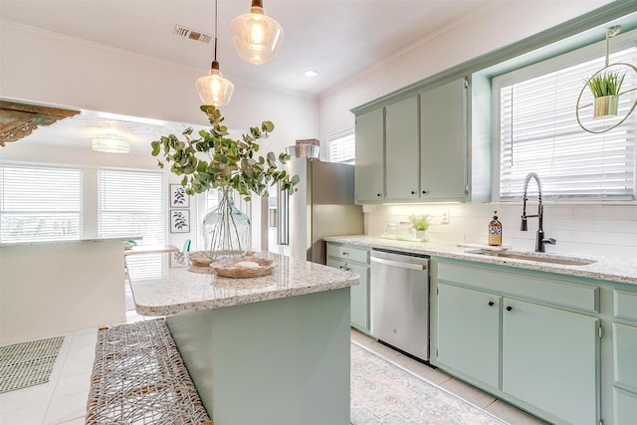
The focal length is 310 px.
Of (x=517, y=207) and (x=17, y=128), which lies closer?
(x=517, y=207)

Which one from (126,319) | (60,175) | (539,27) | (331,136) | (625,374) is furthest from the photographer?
(60,175)

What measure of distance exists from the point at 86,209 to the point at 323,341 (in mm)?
6488

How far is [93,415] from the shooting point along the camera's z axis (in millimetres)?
939

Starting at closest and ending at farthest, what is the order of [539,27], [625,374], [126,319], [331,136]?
[625,374], [539,27], [126,319], [331,136]

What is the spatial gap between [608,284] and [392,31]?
8.64 ft

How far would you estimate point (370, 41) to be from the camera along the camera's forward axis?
3.12 meters

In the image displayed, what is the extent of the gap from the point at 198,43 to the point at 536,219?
3.44 meters

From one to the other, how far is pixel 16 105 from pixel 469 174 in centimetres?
414

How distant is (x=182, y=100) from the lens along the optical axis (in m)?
3.59

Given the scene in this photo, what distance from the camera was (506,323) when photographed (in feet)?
6.31

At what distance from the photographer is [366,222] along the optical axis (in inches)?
153

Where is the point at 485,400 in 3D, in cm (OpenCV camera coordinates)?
(110, 124, 204)

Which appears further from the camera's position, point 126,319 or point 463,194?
point 126,319

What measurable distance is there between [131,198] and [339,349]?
6483 mm

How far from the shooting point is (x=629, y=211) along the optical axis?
1892 mm

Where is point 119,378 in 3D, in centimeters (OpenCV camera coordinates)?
(-72, 61, 113)

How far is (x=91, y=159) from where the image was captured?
5.98 metres

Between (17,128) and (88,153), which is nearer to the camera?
(17,128)

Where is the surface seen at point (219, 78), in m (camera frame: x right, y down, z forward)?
(-0.68, -0.93, 2.14)

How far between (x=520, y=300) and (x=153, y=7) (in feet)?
11.4

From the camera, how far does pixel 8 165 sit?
211 inches

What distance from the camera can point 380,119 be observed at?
321cm
